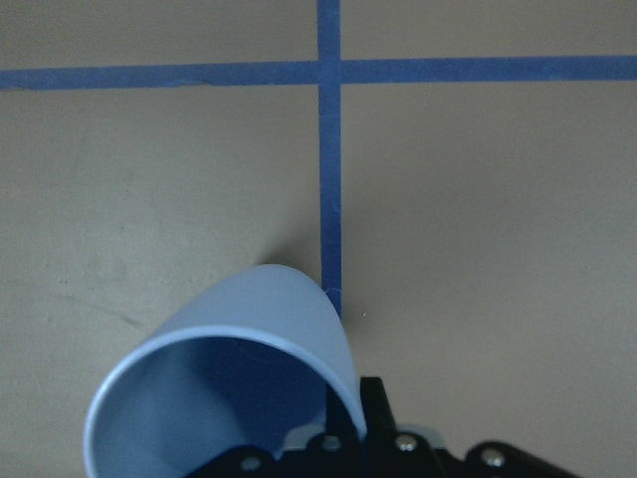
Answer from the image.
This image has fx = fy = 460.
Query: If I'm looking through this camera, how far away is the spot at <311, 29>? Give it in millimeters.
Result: 202 mm or so.
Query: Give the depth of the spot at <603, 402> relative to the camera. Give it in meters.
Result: The spot at <603, 402> sits about 0.226 m away.
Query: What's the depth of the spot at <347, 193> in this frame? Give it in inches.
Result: 8.5 in or so.
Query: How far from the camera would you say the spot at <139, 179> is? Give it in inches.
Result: About 9.0 in from the camera.
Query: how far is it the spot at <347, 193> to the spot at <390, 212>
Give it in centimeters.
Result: Straight line: 2.2 cm.
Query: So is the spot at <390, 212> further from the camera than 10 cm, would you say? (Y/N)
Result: Y
